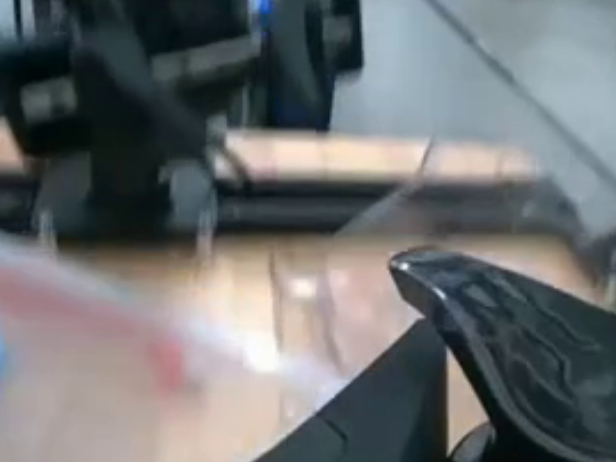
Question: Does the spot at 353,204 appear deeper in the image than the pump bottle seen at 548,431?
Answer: yes

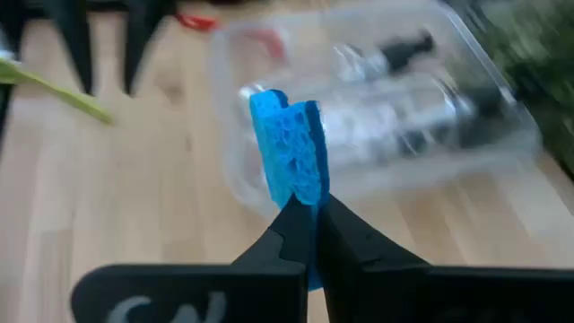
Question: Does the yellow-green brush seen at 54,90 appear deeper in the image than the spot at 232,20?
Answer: no

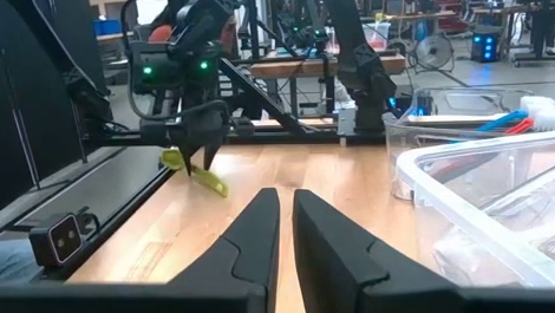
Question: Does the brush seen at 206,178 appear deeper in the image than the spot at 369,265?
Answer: yes

